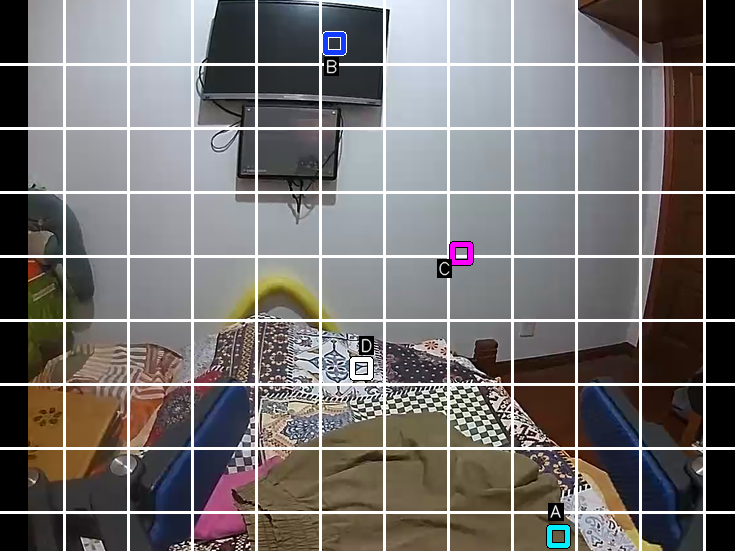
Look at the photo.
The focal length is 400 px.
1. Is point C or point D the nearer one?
Point D.
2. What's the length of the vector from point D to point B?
1.25 m.
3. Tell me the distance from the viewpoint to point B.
1.40 m.
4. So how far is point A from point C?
1.49 m.
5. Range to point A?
0.38 m.
